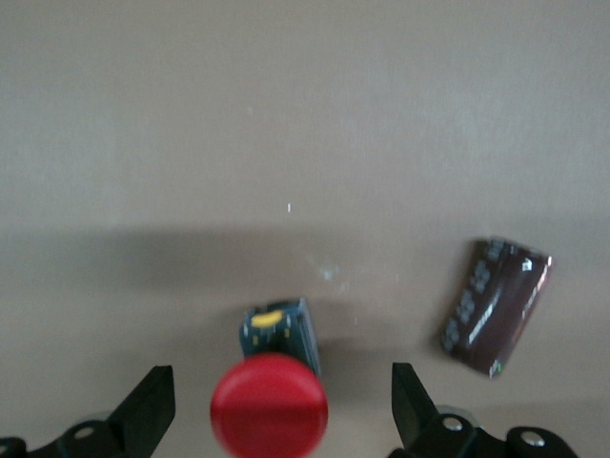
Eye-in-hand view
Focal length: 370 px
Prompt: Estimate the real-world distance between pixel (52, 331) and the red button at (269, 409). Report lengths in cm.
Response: about 13.7 cm

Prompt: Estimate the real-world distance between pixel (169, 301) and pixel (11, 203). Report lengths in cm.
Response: about 9.2 cm

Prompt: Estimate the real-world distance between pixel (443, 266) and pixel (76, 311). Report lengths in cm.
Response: about 19.1 cm

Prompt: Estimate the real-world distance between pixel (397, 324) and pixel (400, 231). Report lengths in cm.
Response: about 4.9 cm

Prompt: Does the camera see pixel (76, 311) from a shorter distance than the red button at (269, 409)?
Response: no

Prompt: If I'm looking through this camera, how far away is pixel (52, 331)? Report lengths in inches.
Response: about 7.5 in

